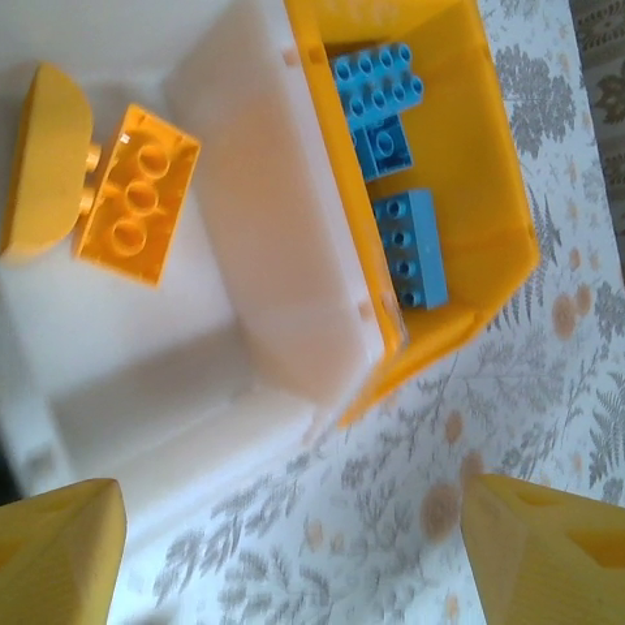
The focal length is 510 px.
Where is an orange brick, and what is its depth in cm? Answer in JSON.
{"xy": [137, 195], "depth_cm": 19.0}
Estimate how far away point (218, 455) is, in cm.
18.4
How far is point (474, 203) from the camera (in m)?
0.26
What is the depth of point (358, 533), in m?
0.29
